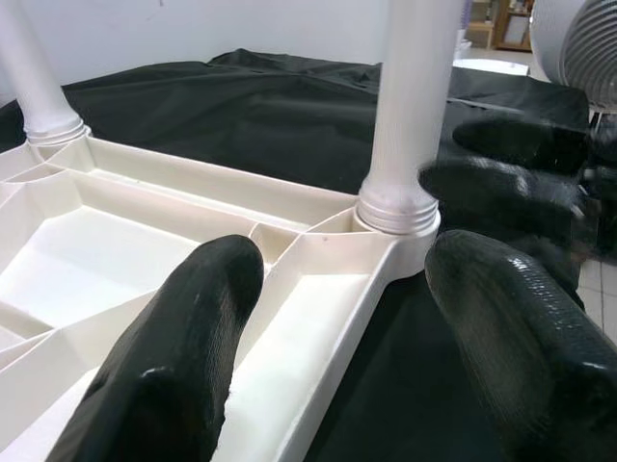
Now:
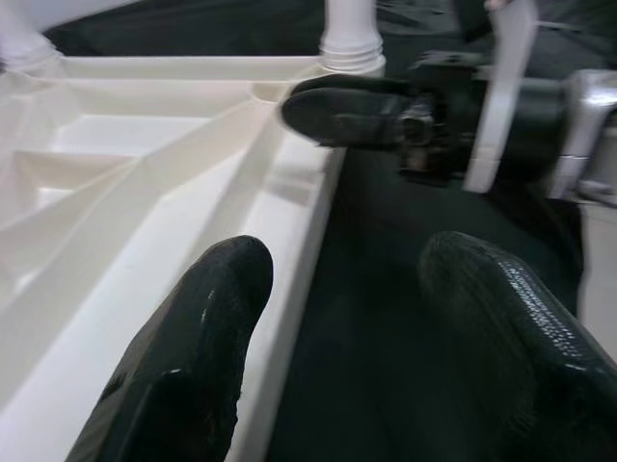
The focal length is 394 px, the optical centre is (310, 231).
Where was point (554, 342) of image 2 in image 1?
on the gripper
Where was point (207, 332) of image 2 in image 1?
on the gripper
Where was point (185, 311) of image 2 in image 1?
on the gripper
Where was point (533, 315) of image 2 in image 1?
on the gripper
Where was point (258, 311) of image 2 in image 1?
on the gripper
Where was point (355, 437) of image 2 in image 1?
out of view
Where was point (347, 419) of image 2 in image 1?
out of view
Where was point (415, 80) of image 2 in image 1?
moved
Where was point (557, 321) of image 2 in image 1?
on the gripper
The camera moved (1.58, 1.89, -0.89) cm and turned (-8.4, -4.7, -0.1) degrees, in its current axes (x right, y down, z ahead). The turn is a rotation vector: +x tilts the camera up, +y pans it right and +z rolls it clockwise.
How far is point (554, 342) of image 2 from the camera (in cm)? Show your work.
Same point in image 1: it moves with the camera, so can't triangulate
Estimated depth ≈ 5.8 cm
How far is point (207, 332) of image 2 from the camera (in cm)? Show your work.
Same point in image 1: it moves with the camera, so can't triangulate
Estimated depth ≈ 6.2 cm
